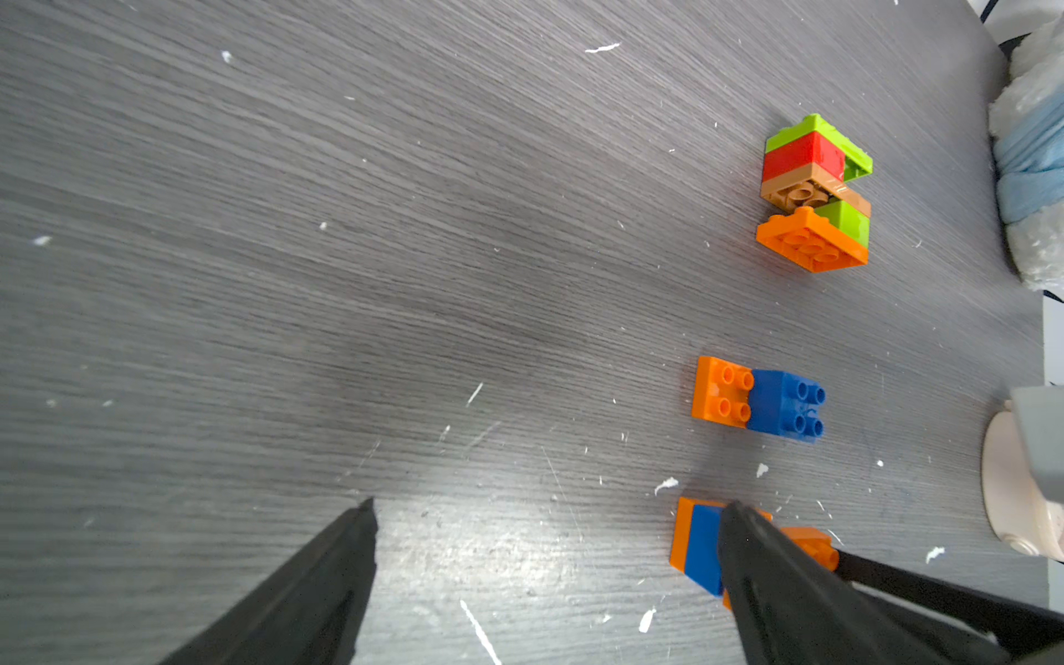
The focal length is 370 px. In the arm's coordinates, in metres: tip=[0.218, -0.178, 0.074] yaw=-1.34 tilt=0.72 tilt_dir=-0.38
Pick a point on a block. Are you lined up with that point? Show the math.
Block: at (722, 379)
Going straight down, the gripper lands at: (472, 469)
Offset right in the image ≈ 0.129 m
Offset up in the image ≈ 0.031 m
Image right, in the arm's axes = (cos(yaw), sin(yaw)) = (cos(-1.34), sin(-1.34)) = (0.229, -0.973)
Image up, in the arm's axes = (-sin(yaw), cos(yaw)) = (0.973, 0.229)
Move = offset right × image right + offset up × image up = 0.129 × (0.229, -0.973) + 0.031 × (0.973, 0.229) = (0.060, -0.118) m
New position = tip + move = (0.218, -0.178) + (0.060, -0.118) = (0.278, -0.296) m
Length of the move = √(0.060² + (-0.118)²) = 0.132 m
Lined up (within 0.02 m)? 0.132 ≥ 0.02, so no
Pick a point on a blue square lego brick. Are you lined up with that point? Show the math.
Blue square lego brick: at (788, 398)
Going straight down, the gripper lands at: (472, 469)
Offset right in the image ≈ 0.159 m
Offset up in the image ≈ 0.022 m
Image right, in the arm's axes = (cos(yaw), sin(yaw)) = (cos(-1.34), sin(-1.34)) = (0.229, -0.973)
Image up, in the arm's axes = (-sin(yaw), cos(yaw)) = (0.973, 0.229)
Move = offset right × image right + offset up × image up = 0.159 × (0.229, -0.973) + 0.022 × (0.973, 0.229) = (0.058, -0.150) m
New position = tip + move = (0.218, -0.178) + (0.058, -0.150) = (0.276, -0.328) m
Length of the move = √(0.058² + (-0.150)²) = 0.161 m
Lined up (within 0.02 m)? 0.161 ≥ 0.02, so no
